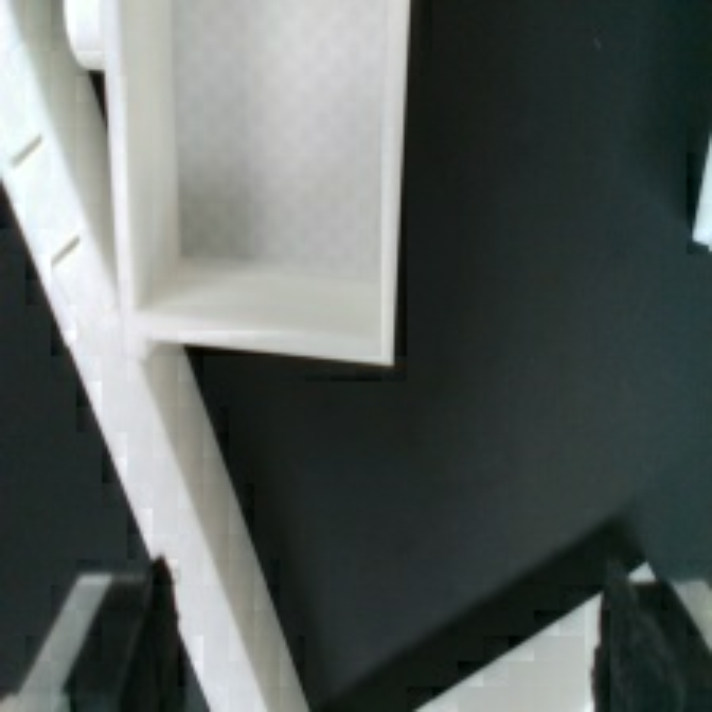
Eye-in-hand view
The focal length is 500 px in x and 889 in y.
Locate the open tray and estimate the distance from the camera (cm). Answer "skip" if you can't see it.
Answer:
(271, 160), 18.2 centimetres
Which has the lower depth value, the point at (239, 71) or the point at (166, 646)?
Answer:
point at (166, 646)
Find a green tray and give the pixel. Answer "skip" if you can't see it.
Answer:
skip
